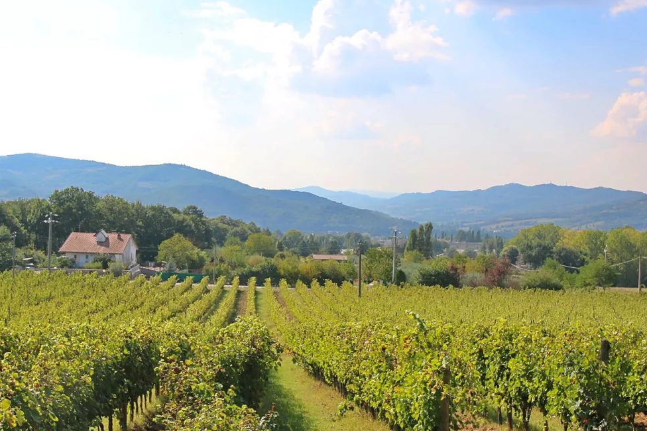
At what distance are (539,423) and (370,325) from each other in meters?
4.01

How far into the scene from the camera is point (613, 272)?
2726 inches

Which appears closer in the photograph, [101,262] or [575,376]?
[575,376]

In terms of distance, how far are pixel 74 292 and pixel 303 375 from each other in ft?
62.5

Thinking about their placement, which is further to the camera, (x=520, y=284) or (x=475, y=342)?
(x=520, y=284)

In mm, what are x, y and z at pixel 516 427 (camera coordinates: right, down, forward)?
(3808, 4186, 12050)

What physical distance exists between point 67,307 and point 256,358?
50.9 feet

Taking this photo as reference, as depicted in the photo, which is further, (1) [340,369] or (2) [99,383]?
(1) [340,369]

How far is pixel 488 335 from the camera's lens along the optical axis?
13086 mm

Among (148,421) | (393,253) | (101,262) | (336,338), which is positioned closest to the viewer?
(148,421)

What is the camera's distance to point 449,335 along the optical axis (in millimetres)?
9359

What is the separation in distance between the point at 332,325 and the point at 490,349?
5.79 m

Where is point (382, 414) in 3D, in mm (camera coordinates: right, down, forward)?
(1093, 3714, 11368)

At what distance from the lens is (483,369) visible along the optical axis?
1222 cm

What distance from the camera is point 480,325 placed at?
45.6ft

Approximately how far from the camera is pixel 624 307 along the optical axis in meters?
33.6

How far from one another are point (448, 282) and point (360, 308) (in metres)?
28.6

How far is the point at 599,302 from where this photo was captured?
35.7m

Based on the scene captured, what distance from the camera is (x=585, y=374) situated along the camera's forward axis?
903cm

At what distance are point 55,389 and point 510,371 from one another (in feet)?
26.2

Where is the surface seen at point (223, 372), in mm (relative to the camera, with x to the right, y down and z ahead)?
(-1737, 2748, 10573)

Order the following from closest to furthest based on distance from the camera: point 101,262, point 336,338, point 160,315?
point 336,338, point 160,315, point 101,262

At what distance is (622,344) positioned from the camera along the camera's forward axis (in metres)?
11.4
